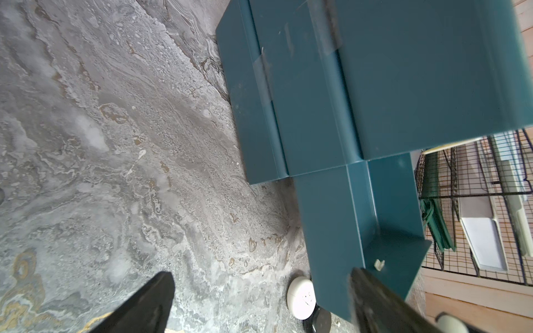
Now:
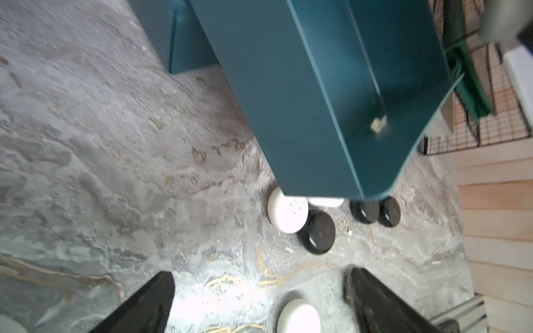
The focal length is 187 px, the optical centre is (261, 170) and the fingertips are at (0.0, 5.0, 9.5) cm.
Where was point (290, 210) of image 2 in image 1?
[304, 300]
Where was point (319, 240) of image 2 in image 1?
[319, 329]
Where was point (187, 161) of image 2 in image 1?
[245, 247]
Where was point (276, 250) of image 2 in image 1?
[286, 331]
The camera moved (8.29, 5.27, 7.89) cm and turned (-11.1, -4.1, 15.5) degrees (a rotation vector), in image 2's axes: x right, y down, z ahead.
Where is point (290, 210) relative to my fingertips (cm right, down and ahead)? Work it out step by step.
Same point in image 1: (304, 300)
Lens distortion: small
Without the rotation = (304, 300) rotated by (11.1, 4.1, -15.5) degrees = (340, 239)
Disparity in x = 340 - 290 = 50 px
Pixels from centre = 340 - 261 = 79 px
Depth = (focal length × move right - pixels from centre × move ahead) / disparity = (187 × 8.29 - 79 × 7.89) / 50 = (1550.23 - 623.31) / 50 = 926.92 / 50 = 18.5 cm
Right of the camera ≈ 2.8 cm
Down from the camera ≈ 3.7 cm
Offset = (right, down, depth) - fingertips = (2.8, 3.7, 18.5) - (0.0, 5.0, 9.5) = (2.8, -1.3, 9.0) cm
Between the fingers? no
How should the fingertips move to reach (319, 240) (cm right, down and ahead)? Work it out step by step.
Same point in image 1: (319, 329)
Lens distortion: small
Without the rotation = (319, 329) rotated by (11.1, 4.1, -15.5) degrees = (358, 259)
Disparity in x = 358 - 319 = 39 px
Pixels from centre = 358 - 261 = 97 px
Depth = (focal length × move right - pixels from centre × move ahead) / disparity = (187 × 8.29 - 97 × 7.89) / 39 = (1550.23 - 765.33) / 39 = 784.9 / 39 = 20.1 cm
Right of the camera ≈ 6.3 cm
Down from the camera ≈ 7.1 cm
Offset = (right, down, depth) - fingertips = (6.3, 7.1, 20.1) - (0.0, 5.0, 9.5) = (6.3, 2.1, 10.6) cm
Between the fingers? no
